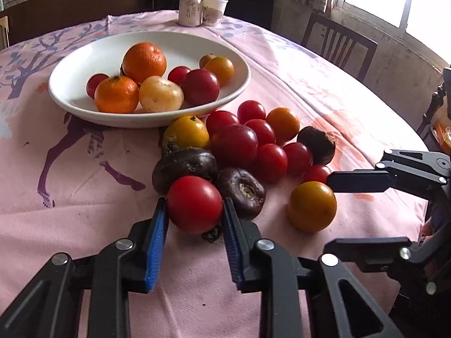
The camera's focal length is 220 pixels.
What's the actual width across the red tomato at (194, 204)? Reply in plain English. -> roughly 3.0 centimetres
What is the distance between the can at (190, 11) and the paper cup at (215, 11), measured point to point? Reply in plain English. -> I get 7.0 centimetres.
Estimate depth: the paper cup at (215, 11). Reply in plain English. -> 50.3 centimetres.
Estimate the camera's range to the wooden chair at (340, 44). Reply in plain English. -> Maybe 72.1 centimetres.
Which is farther out, the can at (190, 11) or the red tomato at (194, 204)? Reply in plain English. -> the can
what depth is the dark purple fruit at (241, 189) at
Reply in plain English. -> The depth is 13.9 centimetres.
How far off is the wooden chair at (340, 44) from the orange fruit at (311, 206)? Reply in plain English. -> The distance is about 99.3 centimetres.
